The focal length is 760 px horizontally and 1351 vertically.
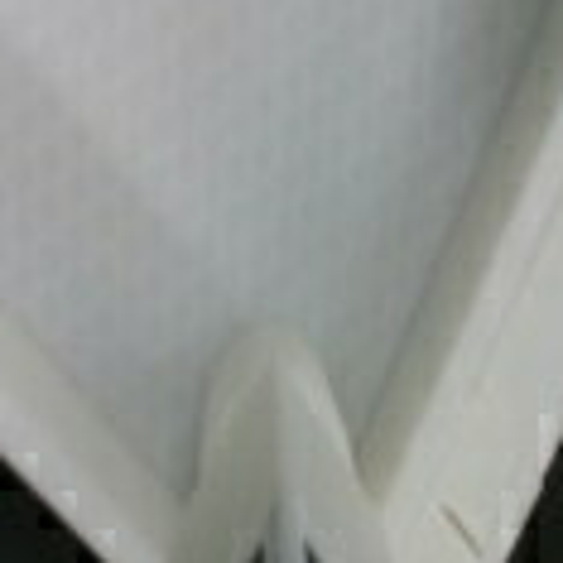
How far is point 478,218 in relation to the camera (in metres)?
0.169

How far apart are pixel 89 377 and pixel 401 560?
0.247 ft

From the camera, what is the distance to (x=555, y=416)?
163 mm

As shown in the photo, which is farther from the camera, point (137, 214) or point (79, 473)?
point (137, 214)

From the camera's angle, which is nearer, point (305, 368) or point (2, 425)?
point (2, 425)

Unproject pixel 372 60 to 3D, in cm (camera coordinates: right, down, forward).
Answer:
(2.1, -2.9, 17.6)

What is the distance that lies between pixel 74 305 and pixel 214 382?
0.108 feet

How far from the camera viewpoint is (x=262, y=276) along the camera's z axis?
0.179m

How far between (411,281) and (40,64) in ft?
0.289

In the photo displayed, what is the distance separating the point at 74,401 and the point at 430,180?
8.7 centimetres

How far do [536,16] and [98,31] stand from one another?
9.9 cm

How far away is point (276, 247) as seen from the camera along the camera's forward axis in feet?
0.585

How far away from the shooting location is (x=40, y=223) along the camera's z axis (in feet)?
0.566

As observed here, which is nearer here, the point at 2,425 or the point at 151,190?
the point at 2,425

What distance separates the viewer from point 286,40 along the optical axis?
0.173 m

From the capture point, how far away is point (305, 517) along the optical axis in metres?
0.113

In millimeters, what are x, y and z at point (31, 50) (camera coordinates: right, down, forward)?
(-53, -28, 168)

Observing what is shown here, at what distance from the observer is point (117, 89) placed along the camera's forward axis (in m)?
0.171

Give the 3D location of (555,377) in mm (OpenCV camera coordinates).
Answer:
(59, 12, 162)

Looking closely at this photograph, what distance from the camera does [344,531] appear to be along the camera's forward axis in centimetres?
12.6

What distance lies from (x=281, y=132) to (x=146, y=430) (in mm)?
51
